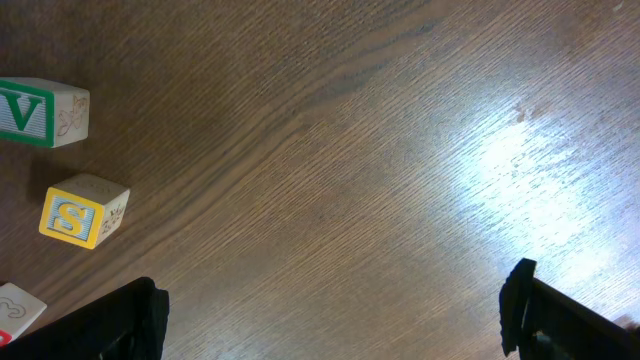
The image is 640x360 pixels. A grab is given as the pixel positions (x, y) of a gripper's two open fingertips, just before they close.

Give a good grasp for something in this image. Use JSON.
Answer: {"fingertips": [[41, 183], [147, 220]]}

